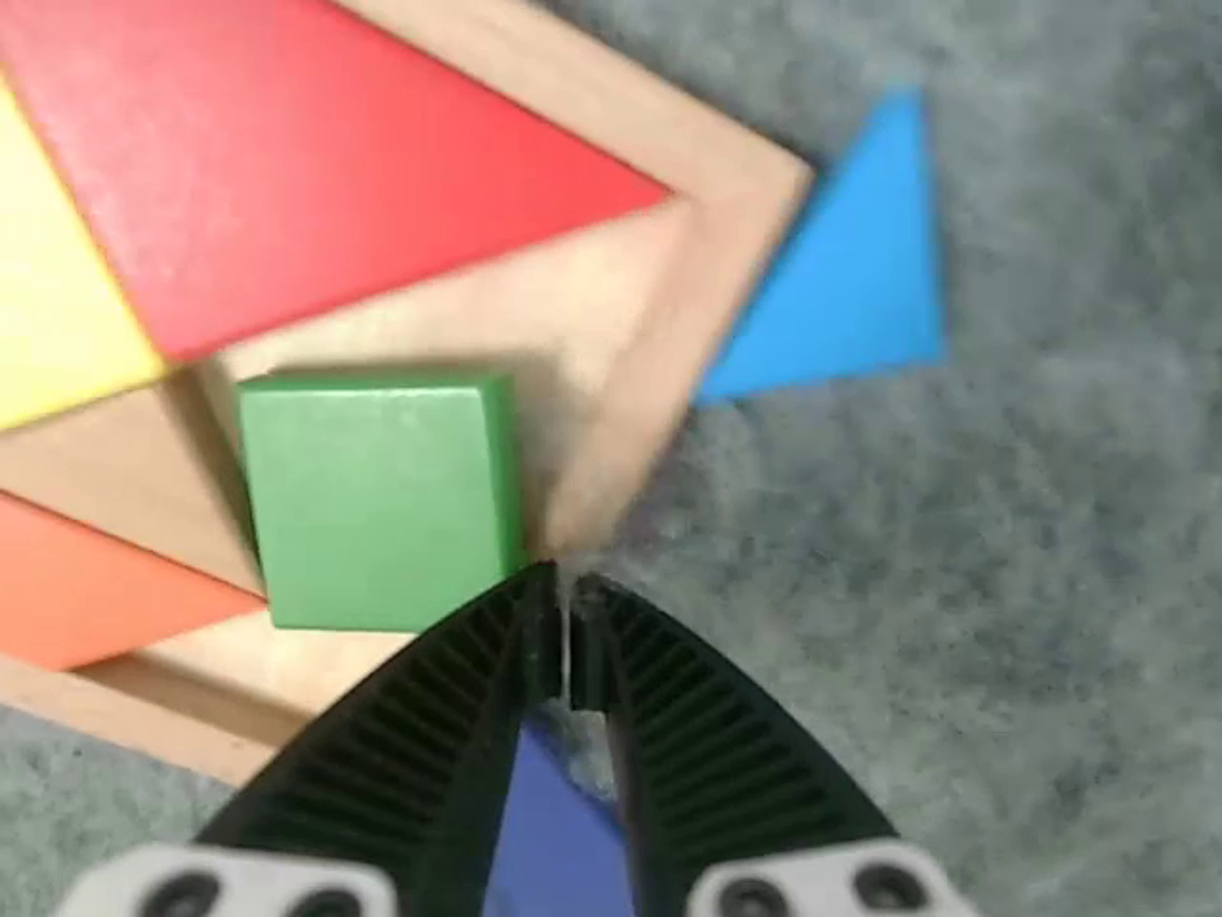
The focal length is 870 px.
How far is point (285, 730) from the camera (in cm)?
13.8
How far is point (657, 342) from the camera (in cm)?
11.4
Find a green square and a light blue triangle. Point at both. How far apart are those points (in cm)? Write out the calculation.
Green square: at (384, 501), depth ≈ 11.7 cm
Light blue triangle: at (850, 268), depth ≈ 11.2 cm
Gap in the image plane ≈ 6.8 cm
Depth gap = 11.7 - 11.2 = 0.5 cm
Total distance = sqrt(gap in the image plane^2 + depth gap^2) = sqrt(6.8^2 + 0.5^2) = 6.8 cm
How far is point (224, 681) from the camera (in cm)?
13.8
